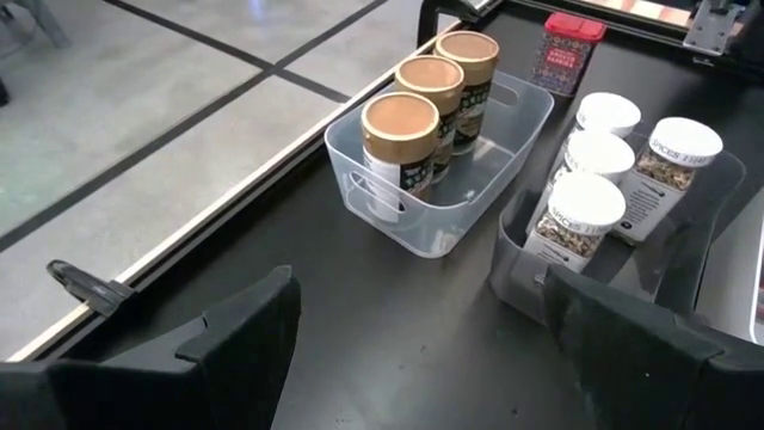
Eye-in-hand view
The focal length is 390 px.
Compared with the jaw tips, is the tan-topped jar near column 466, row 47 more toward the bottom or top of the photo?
top
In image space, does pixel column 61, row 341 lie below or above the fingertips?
below
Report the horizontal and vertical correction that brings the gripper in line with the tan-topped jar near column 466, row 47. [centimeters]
6.3 centimetres right / 8.3 centimetres up
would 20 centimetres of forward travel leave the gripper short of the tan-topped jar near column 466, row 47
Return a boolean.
true
